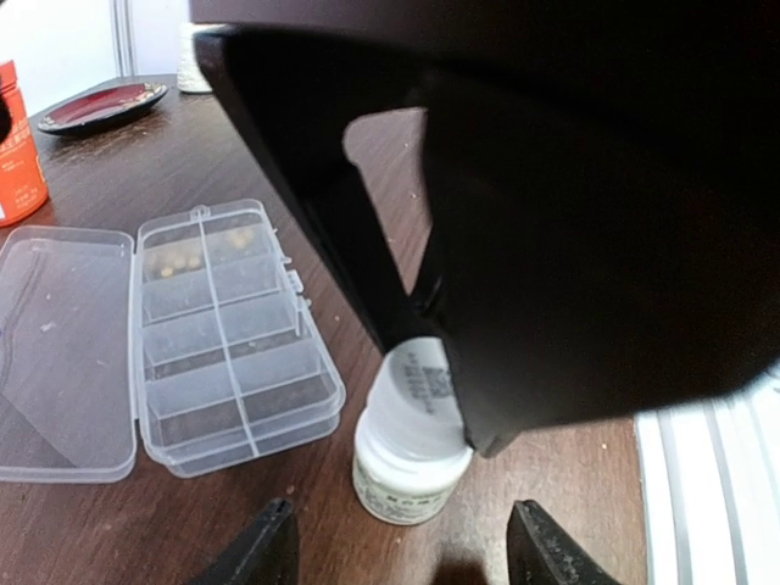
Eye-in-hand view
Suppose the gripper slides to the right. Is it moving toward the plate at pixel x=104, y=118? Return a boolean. false
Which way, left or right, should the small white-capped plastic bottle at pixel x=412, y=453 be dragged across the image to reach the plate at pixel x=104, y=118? left
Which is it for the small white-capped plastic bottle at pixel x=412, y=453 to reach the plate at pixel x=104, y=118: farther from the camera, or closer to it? farther
